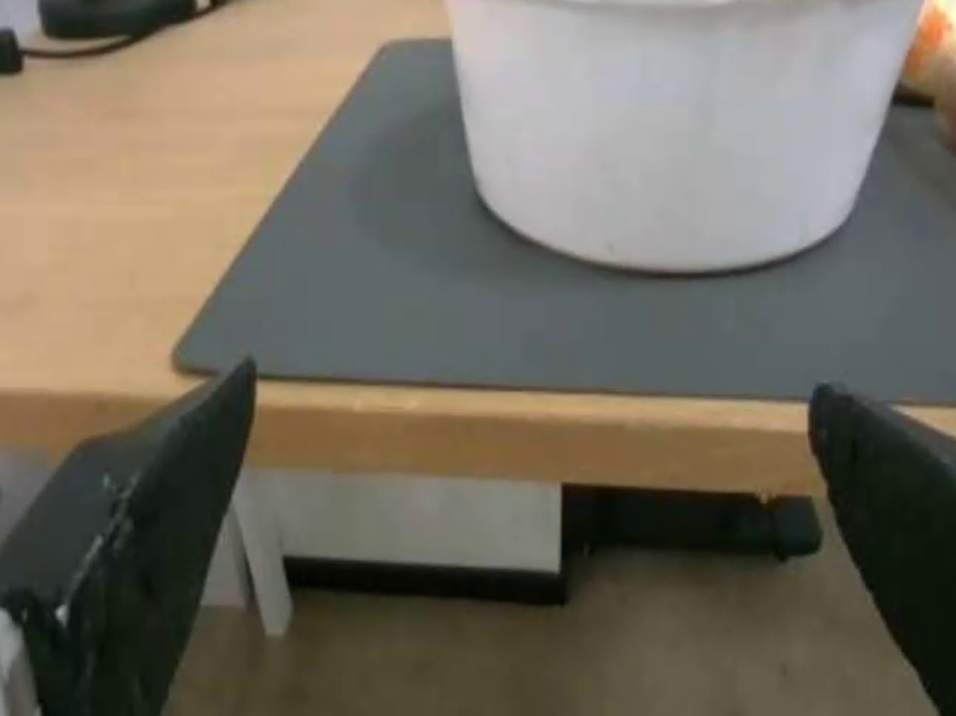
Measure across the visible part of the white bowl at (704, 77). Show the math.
True size ≈ 18.0 cm
Endpoints: (458, 77), (895, 77)
Size in the image = 895 − 458 = 437 px
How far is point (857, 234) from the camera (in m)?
0.33
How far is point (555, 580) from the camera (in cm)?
120.5
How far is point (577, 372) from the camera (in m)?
0.27
